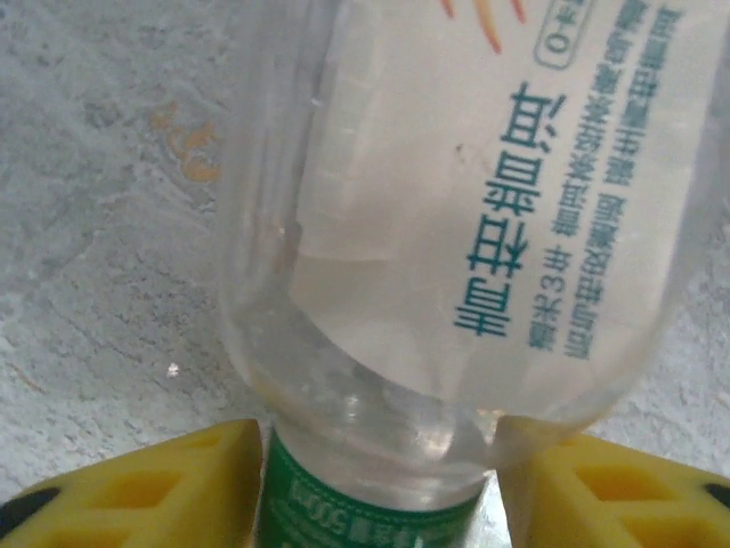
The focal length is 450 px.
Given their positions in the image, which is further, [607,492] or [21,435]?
[21,435]

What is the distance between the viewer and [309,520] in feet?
0.238

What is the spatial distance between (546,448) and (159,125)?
10.0 centimetres

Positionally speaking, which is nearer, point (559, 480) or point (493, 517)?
point (559, 480)

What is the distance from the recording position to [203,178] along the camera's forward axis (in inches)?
3.90

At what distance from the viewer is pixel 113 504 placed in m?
0.065

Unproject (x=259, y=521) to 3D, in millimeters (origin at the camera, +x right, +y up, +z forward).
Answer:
(-21, -46, 83)

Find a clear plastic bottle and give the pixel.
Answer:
(456,228)

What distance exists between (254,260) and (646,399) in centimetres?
10.1

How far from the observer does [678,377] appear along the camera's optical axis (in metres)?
0.111

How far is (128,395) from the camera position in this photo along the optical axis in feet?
0.347

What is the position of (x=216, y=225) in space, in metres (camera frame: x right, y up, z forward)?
(-0.035, 0.011, 0.101)

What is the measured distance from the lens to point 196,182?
0.099 meters

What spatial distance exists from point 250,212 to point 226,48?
35mm

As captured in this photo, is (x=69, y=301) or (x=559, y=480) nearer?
(x=559, y=480)

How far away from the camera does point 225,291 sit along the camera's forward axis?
0.336 feet

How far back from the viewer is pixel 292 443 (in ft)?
0.248

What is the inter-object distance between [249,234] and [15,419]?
7.2cm
